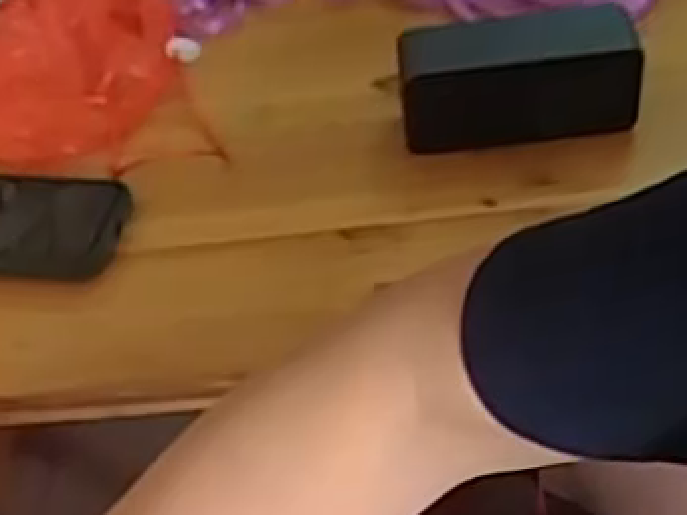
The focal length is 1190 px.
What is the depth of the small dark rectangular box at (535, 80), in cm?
66.5
